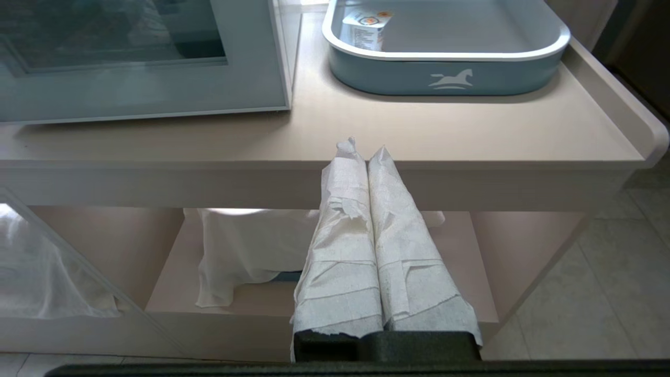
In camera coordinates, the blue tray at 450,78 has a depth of 45 cm.
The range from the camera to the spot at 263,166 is 40 cm.
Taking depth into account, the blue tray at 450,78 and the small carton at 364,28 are 14 cm apart.
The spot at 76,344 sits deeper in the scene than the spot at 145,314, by 21 cm.
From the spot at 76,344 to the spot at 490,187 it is 123 cm.
